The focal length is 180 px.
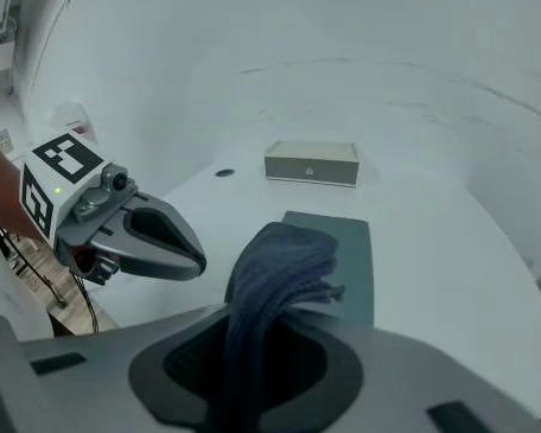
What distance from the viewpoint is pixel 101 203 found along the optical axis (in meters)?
0.123

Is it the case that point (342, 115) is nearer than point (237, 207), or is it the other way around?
point (237, 207)

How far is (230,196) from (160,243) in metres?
0.285

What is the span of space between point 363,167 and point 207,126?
0.541 metres

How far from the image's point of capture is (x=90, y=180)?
117 millimetres

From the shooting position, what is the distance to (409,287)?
19.1 cm

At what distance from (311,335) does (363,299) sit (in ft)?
0.497

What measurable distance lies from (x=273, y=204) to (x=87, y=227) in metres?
0.316

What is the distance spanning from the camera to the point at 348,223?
292 mm

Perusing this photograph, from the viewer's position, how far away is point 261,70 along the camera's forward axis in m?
0.429

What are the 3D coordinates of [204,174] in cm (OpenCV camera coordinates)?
(-21.4, -13.7, 55.2)

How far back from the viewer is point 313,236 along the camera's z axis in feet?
0.369

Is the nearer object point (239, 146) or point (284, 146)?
point (284, 146)

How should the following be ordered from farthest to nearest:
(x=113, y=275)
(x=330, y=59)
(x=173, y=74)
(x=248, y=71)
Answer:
(x=173, y=74) > (x=248, y=71) > (x=330, y=59) > (x=113, y=275)

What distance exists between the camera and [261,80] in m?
0.445

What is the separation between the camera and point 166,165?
751 millimetres

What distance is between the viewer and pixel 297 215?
32.3cm

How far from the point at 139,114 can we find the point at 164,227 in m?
0.821

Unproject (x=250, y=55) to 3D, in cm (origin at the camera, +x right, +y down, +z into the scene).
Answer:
(-4.5, -46.2, 40.8)

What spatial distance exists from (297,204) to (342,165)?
0.482 feet

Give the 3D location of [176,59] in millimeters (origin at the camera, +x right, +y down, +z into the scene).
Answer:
(-316, -555, 457)

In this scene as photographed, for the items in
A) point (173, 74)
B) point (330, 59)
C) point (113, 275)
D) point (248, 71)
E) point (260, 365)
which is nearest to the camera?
point (260, 365)

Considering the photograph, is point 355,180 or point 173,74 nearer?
point 355,180
